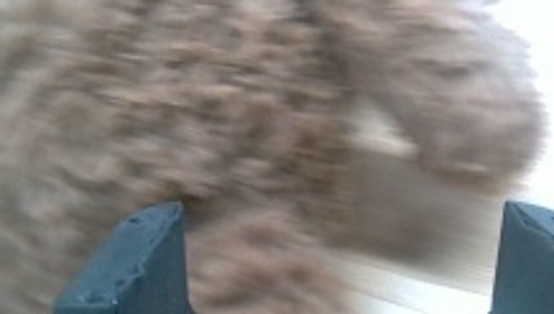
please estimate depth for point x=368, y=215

About 211 mm

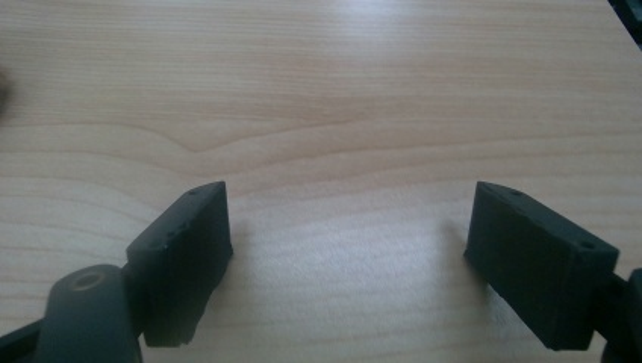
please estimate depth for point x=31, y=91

About 143 mm

